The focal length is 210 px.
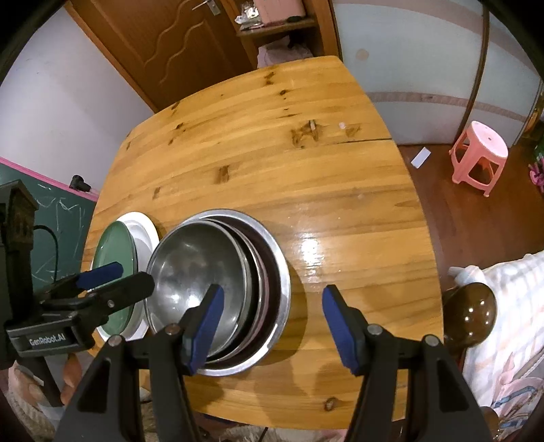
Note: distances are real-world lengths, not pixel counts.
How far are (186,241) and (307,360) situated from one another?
0.509 ft

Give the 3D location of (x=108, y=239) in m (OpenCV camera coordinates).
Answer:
(-0.277, 0.009, 0.272)

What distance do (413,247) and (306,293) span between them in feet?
0.39

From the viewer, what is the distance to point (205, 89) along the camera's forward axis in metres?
0.43

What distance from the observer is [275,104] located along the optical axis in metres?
0.31

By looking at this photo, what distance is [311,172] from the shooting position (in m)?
0.24

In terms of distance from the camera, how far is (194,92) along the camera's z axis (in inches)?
47.21

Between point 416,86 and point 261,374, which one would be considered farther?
point 416,86

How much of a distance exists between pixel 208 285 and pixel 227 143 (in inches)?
9.51

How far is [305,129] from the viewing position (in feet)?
0.88

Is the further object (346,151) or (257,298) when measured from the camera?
(346,151)

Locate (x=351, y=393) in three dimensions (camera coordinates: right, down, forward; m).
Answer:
(0.074, 0.150, 0.143)

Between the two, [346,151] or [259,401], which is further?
[346,151]

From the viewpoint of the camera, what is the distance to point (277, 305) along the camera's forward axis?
14.5 cm

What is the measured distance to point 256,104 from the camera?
32.8 cm

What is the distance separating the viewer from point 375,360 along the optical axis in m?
0.06

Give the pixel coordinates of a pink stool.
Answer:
(477, 154)

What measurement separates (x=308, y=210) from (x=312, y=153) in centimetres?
8.3
